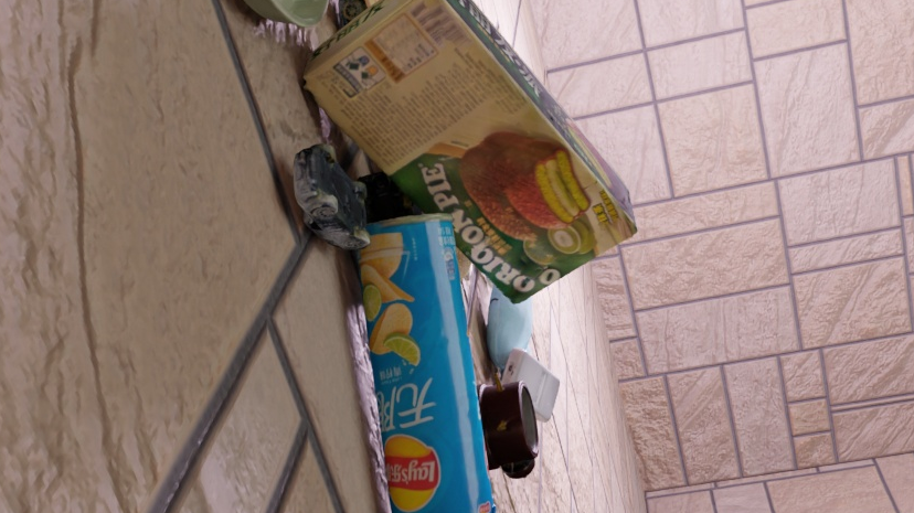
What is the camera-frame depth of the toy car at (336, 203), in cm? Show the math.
Opposite edges: (313, 145), (356, 250)
Physical size across the line of sight ≈ 7.0 cm
Size in pixels = sqrt((356 - 313)^2 + (250 - 145)^2) = 113 px
Focal length ≈ 1010 px
Distance = focal length * physical size / size in pixels = 1010 * 7.0 / 113 = 62.6 cm
